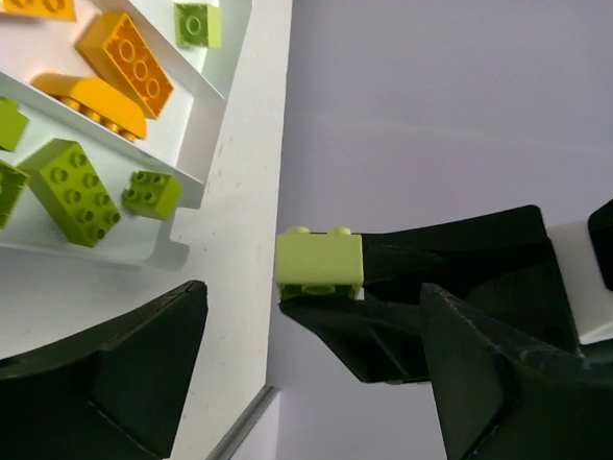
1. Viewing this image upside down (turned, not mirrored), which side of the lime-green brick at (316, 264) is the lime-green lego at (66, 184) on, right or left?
right
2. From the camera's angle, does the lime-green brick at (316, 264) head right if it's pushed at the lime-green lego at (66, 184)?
no
